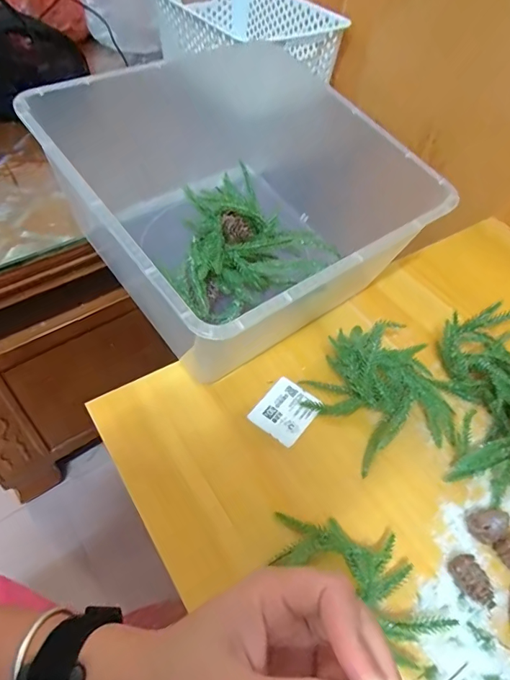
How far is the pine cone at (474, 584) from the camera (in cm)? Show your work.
Edge pixels: (454, 556), (491, 608)
Real size ~ 4.6 cm
Size in pixels = sqrt((491 - 454)**2 + (608 - 556)**2) = 64 px
Focal length ~ 450 px
Distance = focal length * real size / size in pixels = 450 * 4.6 / 64 = 32.3 cm
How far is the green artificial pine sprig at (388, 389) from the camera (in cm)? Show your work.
Edge pixels: (382, 320), (439, 447)
Real size ~ 12.8 cm
Size in pixels = sqrt((439 - 382)**2 + (447 - 320)**2) = 139 px
Distance = focal length * real size / size in pixels = 450 * 12.8 / 139 = 41.4 cm
